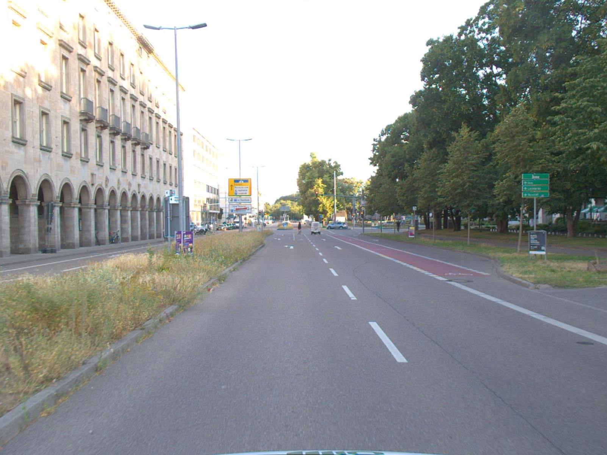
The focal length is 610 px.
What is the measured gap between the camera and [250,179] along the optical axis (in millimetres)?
53199

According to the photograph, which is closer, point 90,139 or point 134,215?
point 90,139

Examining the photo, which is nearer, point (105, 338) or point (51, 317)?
point (51, 317)

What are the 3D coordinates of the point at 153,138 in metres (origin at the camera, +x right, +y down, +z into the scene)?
(-17.08, -9.69, 69.72)

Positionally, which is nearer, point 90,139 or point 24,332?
point 24,332

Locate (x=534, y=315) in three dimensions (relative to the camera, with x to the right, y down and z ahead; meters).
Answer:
(4.14, 1.50, 10.99)

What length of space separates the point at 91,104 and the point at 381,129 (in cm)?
4204

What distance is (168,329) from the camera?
30.0ft

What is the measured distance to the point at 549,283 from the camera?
16.7 meters

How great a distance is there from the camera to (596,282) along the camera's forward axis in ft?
54.1

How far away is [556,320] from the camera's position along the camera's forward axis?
1038 centimetres

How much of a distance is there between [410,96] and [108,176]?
2654cm

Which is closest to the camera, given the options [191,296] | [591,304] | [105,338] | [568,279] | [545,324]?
[105,338]

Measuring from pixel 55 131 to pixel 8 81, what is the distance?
686cm

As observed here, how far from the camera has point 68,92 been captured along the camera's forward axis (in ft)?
143

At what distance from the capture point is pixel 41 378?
17.6ft

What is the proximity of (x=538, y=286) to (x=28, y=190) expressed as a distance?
1218 inches

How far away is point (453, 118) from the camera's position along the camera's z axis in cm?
5667

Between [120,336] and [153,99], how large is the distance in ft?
217

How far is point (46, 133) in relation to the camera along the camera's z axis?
39.9m

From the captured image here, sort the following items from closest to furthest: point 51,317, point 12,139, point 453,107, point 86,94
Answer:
point 51,317 → point 12,139 → point 86,94 → point 453,107

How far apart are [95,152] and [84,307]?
45.6 metres

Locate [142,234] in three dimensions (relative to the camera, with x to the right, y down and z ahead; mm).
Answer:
(-17445, 749, 66160)
